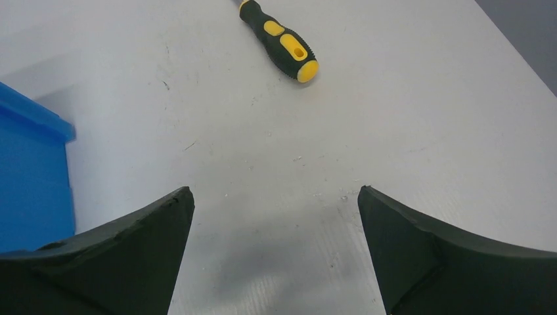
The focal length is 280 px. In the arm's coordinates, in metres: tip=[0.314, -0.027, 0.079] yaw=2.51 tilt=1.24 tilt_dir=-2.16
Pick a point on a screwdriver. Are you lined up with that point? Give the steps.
Screwdriver: pixel (289, 52)
Where the gripper would land, going straight down: (288, 214)
Gap right in the picture: about 0.006 m
Gap up in the picture: about 0.121 m
Picture right, in the arm's axes = (cos(yaw), sin(yaw)) = (cos(2.51), sin(2.51)) = (-0.807, 0.590)
Picture up, in the arm's axes = (-sin(yaw), cos(yaw)) = (-0.590, -0.807)
Move = gap right * picture right + gap up * picture up = 0.006 * (-0.807, 0.590) + 0.121 * (-0.590, -0.807) = (-0.076, -0.094) m
New position = tip + move = (0.314, -0.027) + (-0.076, -0.094) = (0.238, -0.121) m
Distance to move = sqrt((-0.076)^2 + (-0.094)^2) = 0.121 m
Lined up (within 0.02 m)? 0.121 >= 0.02, so no
